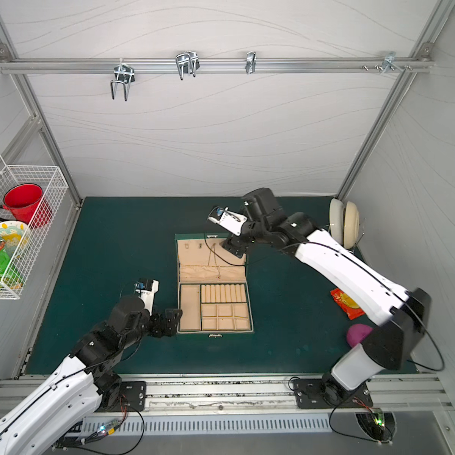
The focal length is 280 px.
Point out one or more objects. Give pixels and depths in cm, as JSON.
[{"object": "cream plate in rack", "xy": [351, 215], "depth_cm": 95.1}]
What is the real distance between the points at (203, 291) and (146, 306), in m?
0.300
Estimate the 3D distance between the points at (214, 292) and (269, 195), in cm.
42.5
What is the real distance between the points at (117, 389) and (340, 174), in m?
1.131
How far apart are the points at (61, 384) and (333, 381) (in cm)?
59.6
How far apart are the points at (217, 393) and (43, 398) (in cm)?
45.9
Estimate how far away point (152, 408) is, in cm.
73.6
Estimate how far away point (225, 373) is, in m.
0.791
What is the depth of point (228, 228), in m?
0.691
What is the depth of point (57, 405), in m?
0.494
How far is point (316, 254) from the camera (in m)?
0.511
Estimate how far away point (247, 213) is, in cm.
62.3
